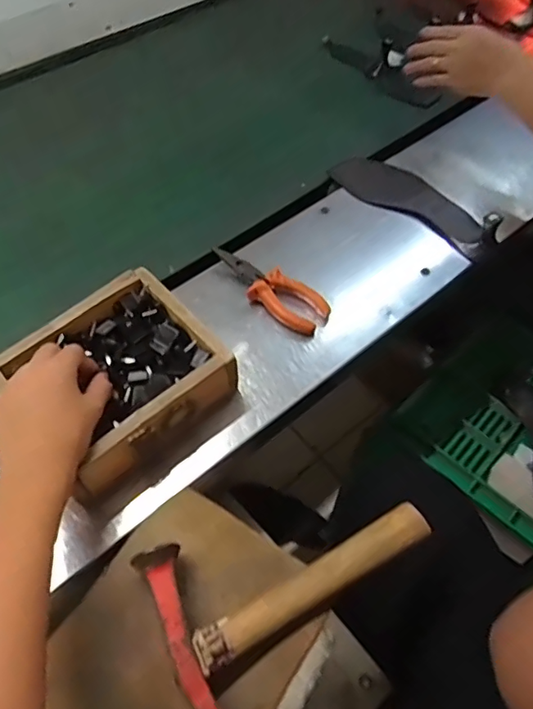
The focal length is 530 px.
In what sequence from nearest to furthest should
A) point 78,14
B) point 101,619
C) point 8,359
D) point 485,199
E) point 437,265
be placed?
point 101,619
point 8,359
point 437,265
point 485,199
point 78,14

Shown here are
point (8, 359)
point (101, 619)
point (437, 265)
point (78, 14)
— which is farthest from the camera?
point (78, 14)

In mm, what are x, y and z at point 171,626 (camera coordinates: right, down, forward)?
(-63, 178, 350)

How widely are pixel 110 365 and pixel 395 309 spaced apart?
311 mm

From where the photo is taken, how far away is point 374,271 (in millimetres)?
629

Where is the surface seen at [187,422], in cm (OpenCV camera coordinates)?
(-7.4, 6.2, 48.5)

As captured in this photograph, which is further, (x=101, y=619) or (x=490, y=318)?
(x=490, y=318)

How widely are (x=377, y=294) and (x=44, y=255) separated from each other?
1.489 ft

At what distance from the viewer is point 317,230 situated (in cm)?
65.7

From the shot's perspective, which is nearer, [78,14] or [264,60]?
[264,60]

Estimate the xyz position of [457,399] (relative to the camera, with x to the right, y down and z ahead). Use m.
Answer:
(0.296, 0.069, 0.837)

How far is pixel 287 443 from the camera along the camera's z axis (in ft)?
4.60

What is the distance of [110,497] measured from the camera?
46.9 centimetres

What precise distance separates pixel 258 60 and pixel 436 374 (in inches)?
24.67

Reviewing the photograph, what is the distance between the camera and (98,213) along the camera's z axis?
0.73 metres

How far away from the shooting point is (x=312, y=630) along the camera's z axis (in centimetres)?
37.7

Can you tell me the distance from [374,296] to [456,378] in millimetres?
267

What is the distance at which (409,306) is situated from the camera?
1.926 ft

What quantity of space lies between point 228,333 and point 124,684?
0.33m

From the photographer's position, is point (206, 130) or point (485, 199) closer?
point (485, 199)

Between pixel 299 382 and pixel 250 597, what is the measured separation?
0.21 metres

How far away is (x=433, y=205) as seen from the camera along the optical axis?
0.70 meters

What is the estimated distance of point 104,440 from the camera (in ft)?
1.40
